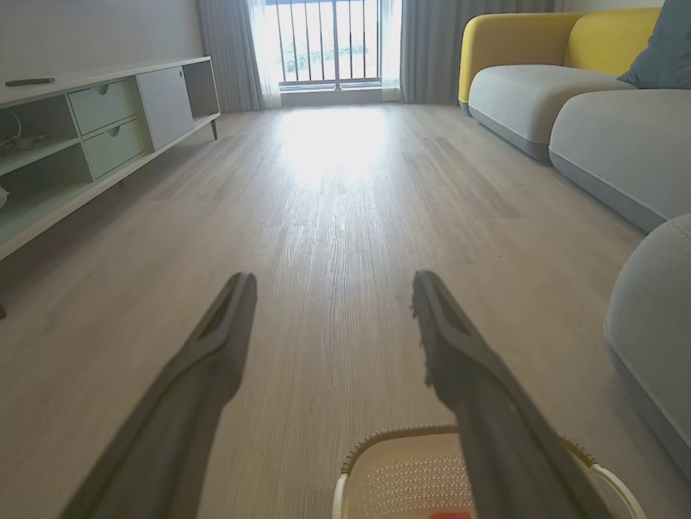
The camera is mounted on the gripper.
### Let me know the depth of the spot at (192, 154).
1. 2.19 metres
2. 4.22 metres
1

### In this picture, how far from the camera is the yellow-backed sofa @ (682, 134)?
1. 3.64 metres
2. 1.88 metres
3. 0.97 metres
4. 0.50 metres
3

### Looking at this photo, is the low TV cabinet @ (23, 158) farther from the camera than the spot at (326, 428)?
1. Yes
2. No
1

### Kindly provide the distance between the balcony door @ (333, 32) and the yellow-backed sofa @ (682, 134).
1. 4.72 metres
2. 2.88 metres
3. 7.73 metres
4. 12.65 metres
2

